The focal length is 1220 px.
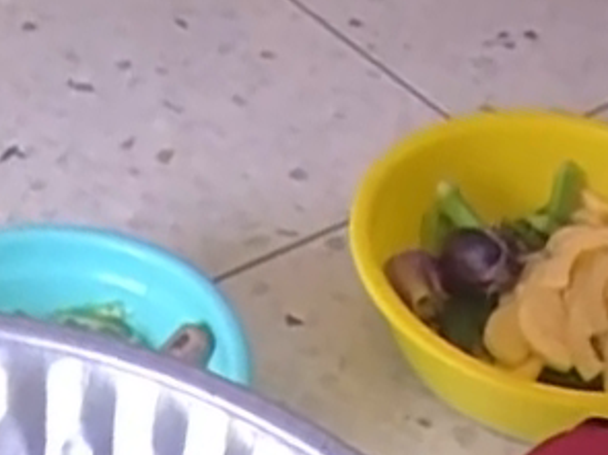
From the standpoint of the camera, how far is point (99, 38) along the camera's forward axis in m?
1.47

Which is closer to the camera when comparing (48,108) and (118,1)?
(48,108)

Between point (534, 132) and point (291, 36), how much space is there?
430mm

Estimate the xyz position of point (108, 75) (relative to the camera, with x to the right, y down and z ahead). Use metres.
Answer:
(-0.223, -0.175, 1.411)

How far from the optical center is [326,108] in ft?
4.53

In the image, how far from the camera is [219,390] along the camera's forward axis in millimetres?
424

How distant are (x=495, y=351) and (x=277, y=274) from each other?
23.9cm

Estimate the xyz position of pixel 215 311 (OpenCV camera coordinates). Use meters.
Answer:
(-0.068, 0.065, 0.944)

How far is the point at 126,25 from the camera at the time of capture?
59.79 inches

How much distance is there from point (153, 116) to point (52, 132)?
0.368ft

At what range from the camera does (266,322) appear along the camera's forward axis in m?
1.10

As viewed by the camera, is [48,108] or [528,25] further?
[528,25]

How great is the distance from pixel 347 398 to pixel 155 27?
66.0cm

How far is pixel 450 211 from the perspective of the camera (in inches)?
45.11

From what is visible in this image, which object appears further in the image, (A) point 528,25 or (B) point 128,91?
(A) point 528,25

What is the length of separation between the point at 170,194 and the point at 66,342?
32.15 inches

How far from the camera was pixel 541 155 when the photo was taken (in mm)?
1211

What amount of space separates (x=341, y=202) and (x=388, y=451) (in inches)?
12.61

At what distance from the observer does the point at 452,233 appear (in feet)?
3.51

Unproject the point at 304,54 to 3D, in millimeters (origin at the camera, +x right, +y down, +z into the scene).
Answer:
(0, -212, 1489)

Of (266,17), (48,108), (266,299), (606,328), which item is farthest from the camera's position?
(266,17)

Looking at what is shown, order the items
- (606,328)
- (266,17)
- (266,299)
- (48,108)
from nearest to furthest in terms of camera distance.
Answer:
(606,328) < (266,299) < (48,108) < (266,17)

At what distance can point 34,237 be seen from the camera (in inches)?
38.62
